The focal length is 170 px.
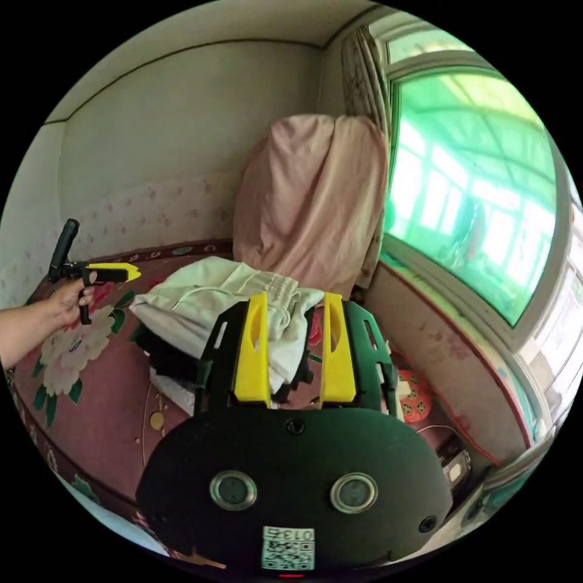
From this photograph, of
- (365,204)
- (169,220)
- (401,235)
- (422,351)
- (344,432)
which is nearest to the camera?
(344,432)

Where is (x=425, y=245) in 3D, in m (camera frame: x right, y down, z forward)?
(0.576, -0.231, 0.595)

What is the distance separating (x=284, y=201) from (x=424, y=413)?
0.829 meters

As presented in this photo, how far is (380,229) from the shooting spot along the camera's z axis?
611 mm

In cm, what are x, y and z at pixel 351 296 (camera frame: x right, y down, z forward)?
(26.9, -0.7, 77.3)

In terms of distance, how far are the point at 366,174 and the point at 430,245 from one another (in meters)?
0.397

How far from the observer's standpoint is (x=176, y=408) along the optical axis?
0.331 meters

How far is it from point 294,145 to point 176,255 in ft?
3.821

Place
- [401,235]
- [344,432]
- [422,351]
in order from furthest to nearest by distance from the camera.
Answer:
[401,235] → [422,351] → [344,432]

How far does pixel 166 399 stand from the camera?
1.128 ft

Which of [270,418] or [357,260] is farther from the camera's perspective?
[357,260]

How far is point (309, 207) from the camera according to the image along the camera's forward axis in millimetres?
578

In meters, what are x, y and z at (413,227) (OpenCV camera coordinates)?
(0.561, -0.328, 0.641)

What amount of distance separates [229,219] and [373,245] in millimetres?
1128

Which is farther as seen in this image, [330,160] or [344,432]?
[330,160]

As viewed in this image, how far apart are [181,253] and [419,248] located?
154.5 cm

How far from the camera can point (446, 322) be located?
379 millimetres

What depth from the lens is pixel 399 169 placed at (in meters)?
0.624

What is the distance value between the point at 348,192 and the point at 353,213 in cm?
8.5

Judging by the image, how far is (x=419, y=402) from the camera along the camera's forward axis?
348 mm

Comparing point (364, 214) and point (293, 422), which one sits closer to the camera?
point (293, 422)

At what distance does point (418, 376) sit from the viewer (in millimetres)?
426

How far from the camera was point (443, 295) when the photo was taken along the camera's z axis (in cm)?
46.4
